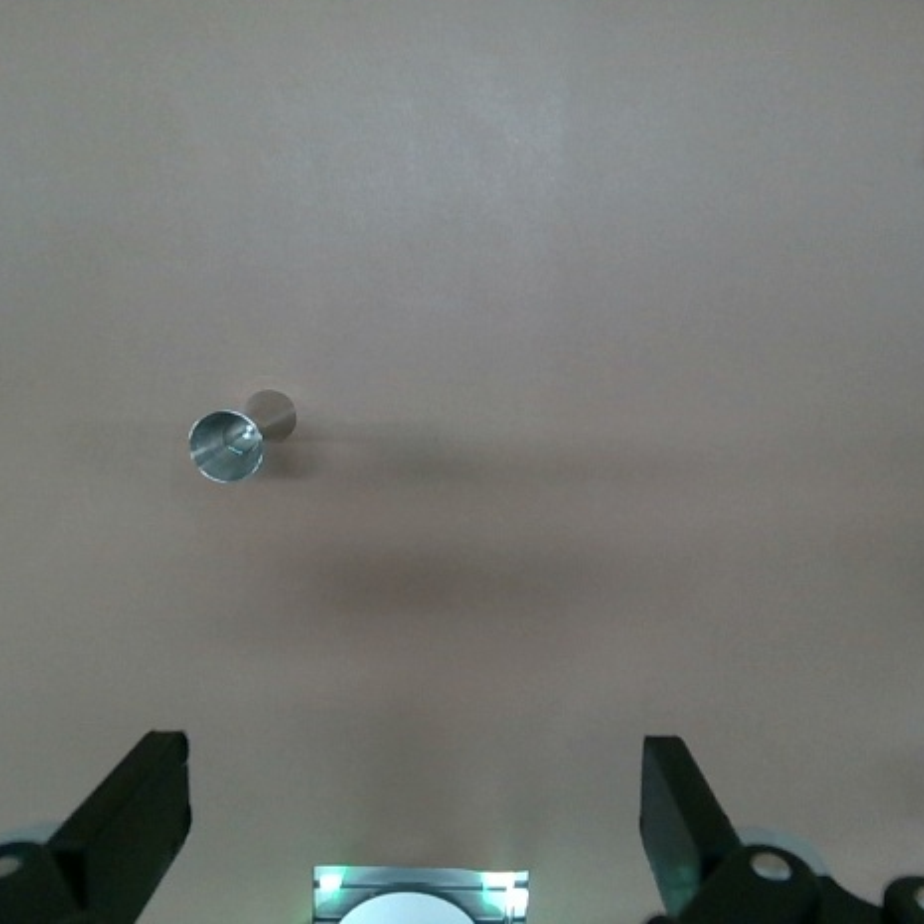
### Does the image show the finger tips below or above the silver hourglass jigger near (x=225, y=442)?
Below.

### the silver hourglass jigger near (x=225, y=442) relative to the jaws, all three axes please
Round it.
Left 0.15 m; up 0.04 m; forward 0.35 m.

